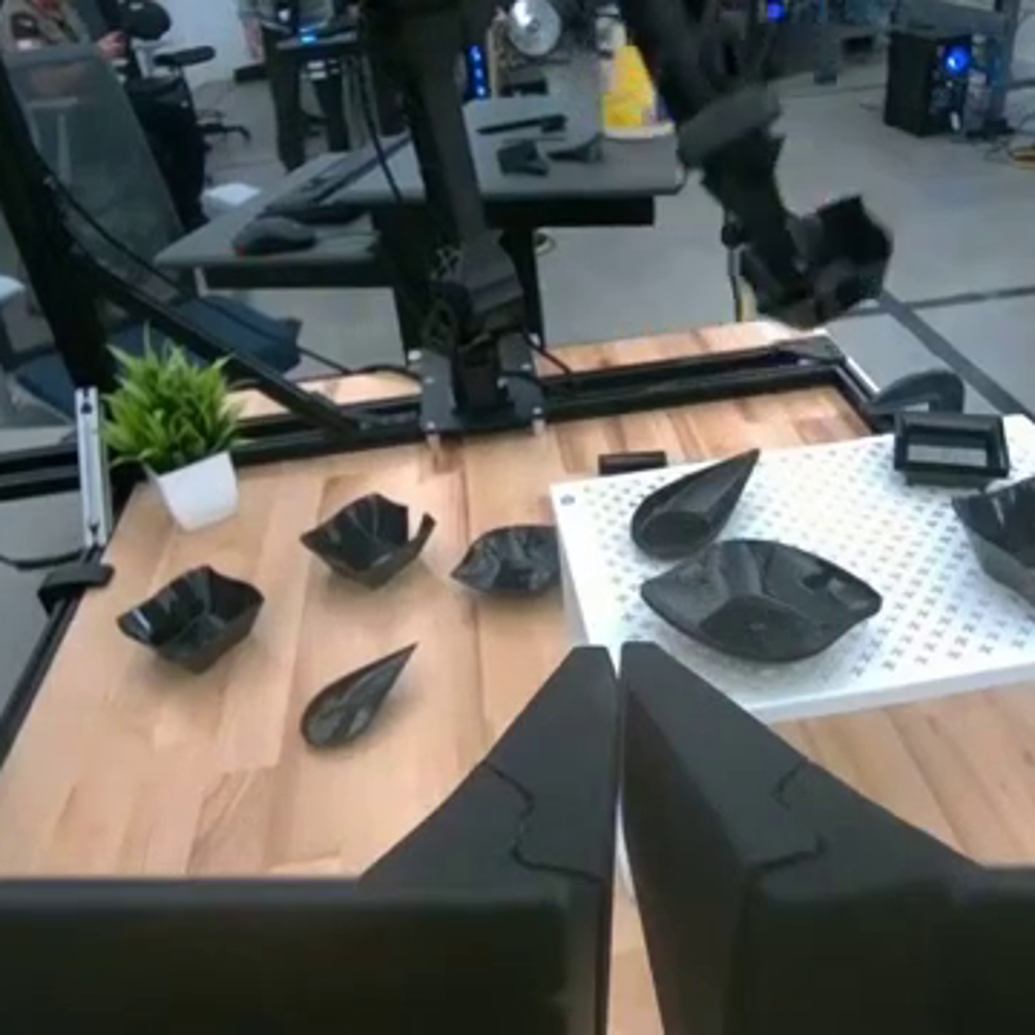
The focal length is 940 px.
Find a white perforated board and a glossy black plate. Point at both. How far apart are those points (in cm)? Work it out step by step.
White perforated board: at (955, 636), depth ≈ 45.0 cm
Glossy black plate: at (757, 599), depth ≈ 44.3 cm
Difference in the image plane ≈ 10.0 cm
Depth difference = 45.0 - 44.3 = 0.7 cm
Distance = √(difference in the image plane² + depth difference²) = √(10.0² + 0.7²) = 10.0 cm
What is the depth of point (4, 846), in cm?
56.8
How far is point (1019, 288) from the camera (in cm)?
310.2
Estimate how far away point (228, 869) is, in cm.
54.0
